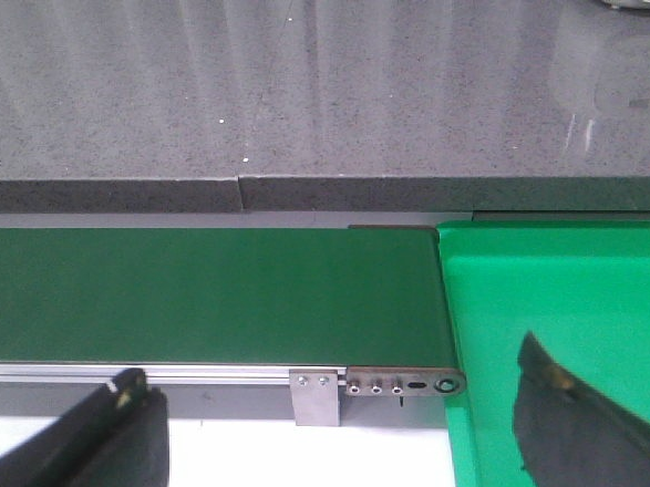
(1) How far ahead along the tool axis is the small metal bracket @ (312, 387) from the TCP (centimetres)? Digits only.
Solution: 22.6
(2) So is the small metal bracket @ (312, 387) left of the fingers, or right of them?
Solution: left
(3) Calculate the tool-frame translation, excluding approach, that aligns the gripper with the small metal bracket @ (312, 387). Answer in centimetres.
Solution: 1.3 to the left, 15.1 down
